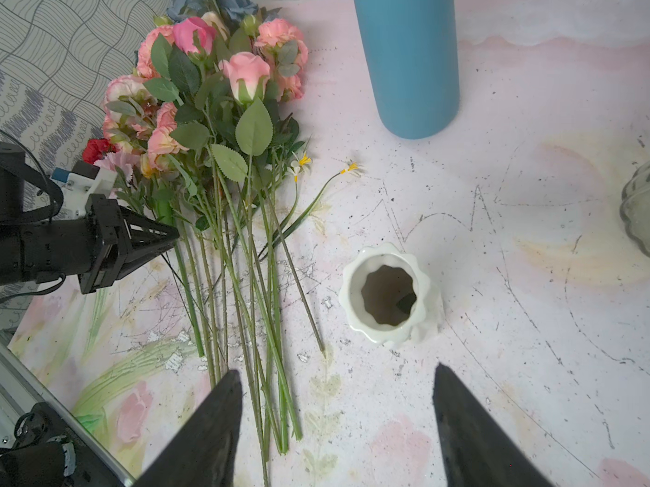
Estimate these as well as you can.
1. How far ahead of the fingertips is the pink flowers near <246, 73>, measured along the gripper's pointing direction? In centimetres, please. Roughly is fine. Format: JSON
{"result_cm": 35}
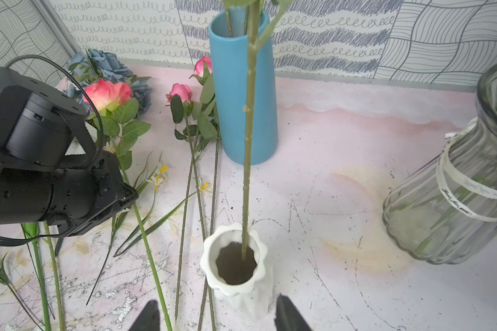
2. How far ahead of the fingertips is the pink bloom, measured along the gripper's pointing direction? In centimetres, please. Roughly is fine. Format: JSON
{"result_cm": 29}
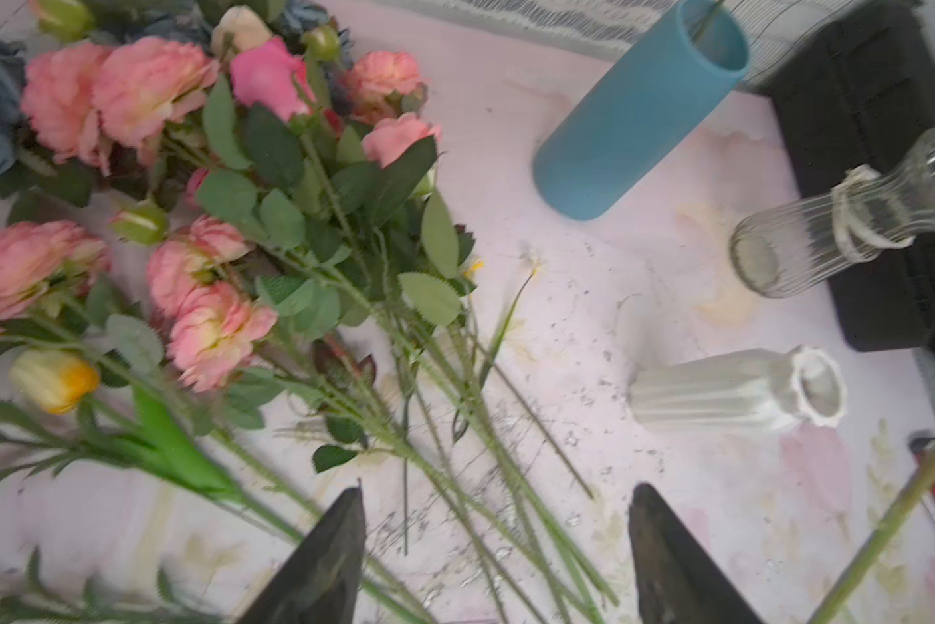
3. How far ahead of the fingertips is the white ribbed vase near <739, 388>, measured along the gripper's pointing direction? In centimetres, please. Roughly is fine. Format: JSON
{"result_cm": 19}
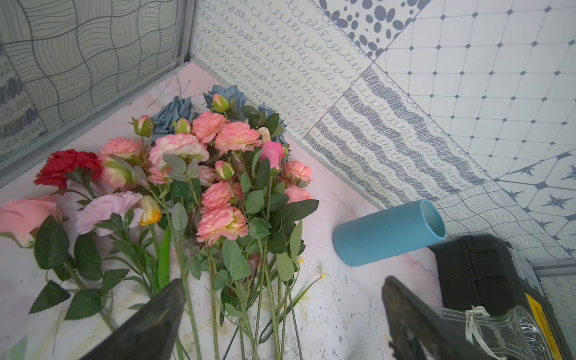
4. How far ahead of the fingertips is the salmon blooms near <221, 184>, measured along the gripper's pointing direction? In centimetres, please. Roughly is fine. Format: JSON
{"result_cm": 22}
